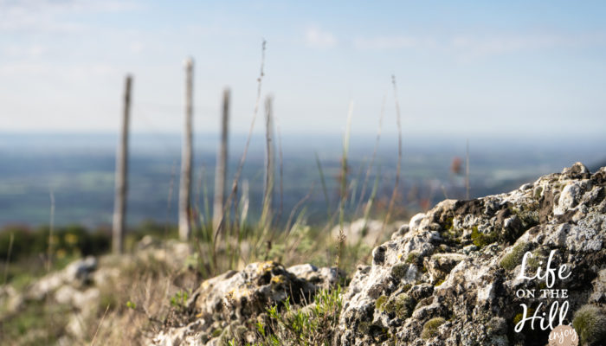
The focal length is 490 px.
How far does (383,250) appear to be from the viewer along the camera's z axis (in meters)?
2.32

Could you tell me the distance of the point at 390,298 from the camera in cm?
209

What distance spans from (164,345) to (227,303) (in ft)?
1.49

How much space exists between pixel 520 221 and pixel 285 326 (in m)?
1.17

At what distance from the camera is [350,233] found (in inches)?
149

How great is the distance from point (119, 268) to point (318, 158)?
721 cm

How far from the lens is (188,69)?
36.6ft

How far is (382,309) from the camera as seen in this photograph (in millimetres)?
2070

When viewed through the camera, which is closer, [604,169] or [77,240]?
[604,169]

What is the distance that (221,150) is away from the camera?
454 inches

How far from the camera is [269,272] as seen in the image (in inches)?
110

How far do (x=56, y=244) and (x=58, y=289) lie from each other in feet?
14.0

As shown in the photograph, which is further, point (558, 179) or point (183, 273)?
point (183, 273)

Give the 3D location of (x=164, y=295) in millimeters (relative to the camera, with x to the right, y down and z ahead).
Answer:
(-968, 858, 3459)

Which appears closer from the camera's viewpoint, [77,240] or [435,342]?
[435,342]

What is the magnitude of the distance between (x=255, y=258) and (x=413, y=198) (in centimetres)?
212

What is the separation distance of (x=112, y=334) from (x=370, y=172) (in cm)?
238

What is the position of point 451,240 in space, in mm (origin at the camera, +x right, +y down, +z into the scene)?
(677, 310, 2252)

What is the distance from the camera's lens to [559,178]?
2.18 meters

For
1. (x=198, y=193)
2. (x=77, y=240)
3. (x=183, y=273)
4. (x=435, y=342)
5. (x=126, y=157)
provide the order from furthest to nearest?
1. (x=77, y=240)
2. (x=126, y=157)
3. (x=183, y=273)
4. (x=198, y=193)
5. (x=435, y=342)

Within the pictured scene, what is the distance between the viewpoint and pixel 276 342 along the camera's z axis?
7.53 feet

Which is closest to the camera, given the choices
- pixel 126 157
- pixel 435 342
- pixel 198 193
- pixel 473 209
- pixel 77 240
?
pixel 435 342

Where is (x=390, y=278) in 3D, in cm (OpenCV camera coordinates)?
(38, 46, 216)
